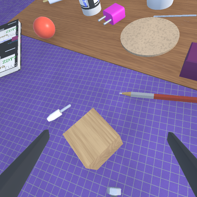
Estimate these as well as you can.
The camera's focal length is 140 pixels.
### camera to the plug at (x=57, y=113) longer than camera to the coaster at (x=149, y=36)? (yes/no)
no

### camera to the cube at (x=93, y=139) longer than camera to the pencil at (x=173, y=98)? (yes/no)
no

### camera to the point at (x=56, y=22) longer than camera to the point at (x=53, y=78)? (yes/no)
yes

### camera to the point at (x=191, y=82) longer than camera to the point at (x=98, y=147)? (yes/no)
yes

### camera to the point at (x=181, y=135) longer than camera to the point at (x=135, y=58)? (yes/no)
no

